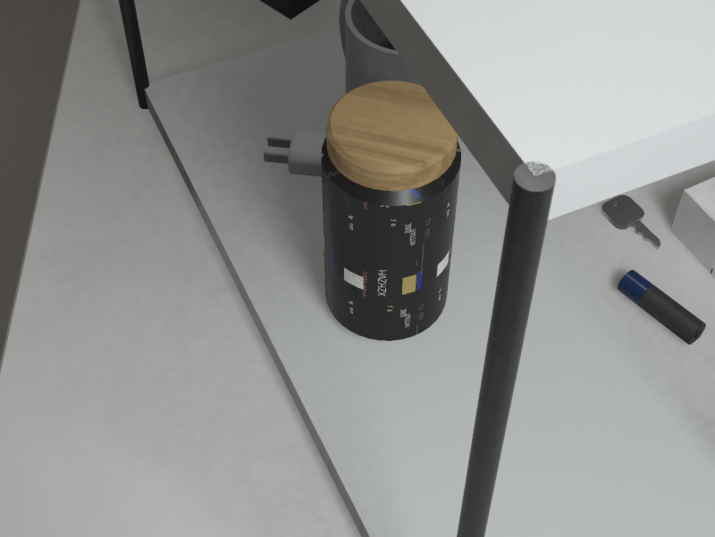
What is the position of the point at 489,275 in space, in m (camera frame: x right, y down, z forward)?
(0.072, 0.004, 0.626)

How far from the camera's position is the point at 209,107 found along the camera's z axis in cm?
70.8

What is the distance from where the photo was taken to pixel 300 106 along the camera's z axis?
709 millimetres

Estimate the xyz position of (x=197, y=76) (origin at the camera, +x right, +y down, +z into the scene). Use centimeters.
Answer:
(-10.1, -12.1, 72.6)

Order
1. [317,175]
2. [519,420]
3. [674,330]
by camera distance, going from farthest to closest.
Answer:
[317,175] > [674,330] > [519,420]

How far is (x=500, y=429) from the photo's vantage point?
12.47 inches

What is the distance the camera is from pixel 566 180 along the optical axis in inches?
9.85

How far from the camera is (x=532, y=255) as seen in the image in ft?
0.847

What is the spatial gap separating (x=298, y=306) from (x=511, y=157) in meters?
0.369

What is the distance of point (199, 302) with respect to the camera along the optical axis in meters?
0.635

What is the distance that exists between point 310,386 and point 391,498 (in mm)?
74

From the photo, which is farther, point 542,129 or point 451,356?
point 451,356

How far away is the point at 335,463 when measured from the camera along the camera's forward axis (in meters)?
0.553

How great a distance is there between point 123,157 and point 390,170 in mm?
262

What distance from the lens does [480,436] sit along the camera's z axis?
321 millimetres

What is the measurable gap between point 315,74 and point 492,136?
1.583 feet

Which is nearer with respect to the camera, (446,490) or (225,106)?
(446,490)
